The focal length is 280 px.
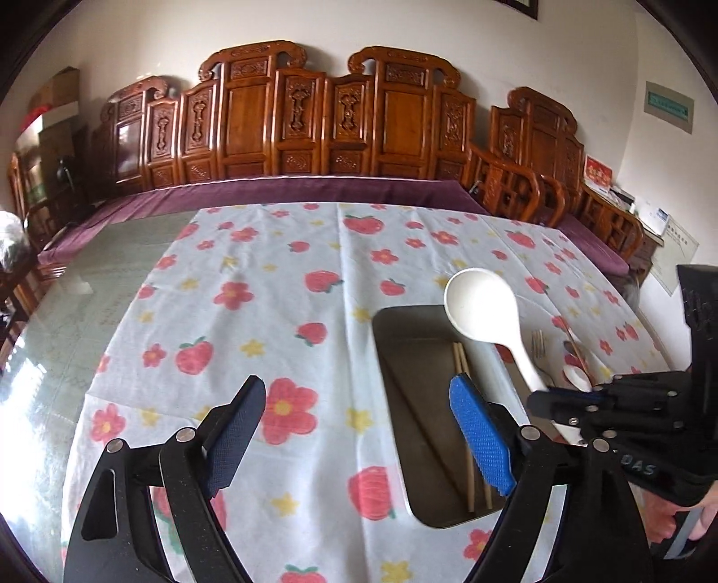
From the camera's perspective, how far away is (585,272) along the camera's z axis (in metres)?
0.501

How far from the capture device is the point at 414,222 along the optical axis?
1.814 ft

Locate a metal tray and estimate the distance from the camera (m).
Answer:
(395, 323), 0.289 m

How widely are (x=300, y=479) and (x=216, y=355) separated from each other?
165mm

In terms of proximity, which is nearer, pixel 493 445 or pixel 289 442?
pixel 493 445

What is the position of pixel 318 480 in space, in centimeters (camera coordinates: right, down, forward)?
(-3.3, 14.6, 19.5)

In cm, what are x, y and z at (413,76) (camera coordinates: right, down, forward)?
(24.6, -102.1, 89.4)

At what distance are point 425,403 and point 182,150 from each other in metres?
1.416

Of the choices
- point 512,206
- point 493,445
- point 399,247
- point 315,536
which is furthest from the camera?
point 512,206

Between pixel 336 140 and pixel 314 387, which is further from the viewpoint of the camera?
pixel 336 140

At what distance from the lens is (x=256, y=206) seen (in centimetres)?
56.7

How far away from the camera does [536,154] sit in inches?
42.48

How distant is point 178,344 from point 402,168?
1153 millimetres

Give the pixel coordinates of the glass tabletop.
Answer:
(67,314)

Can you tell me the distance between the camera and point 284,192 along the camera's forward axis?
90.8 centimetres

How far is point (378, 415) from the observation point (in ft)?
0.717

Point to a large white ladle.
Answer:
[483,305]

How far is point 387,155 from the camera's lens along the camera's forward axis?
1.090 m

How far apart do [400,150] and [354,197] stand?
418 mm

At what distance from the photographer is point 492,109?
983mm
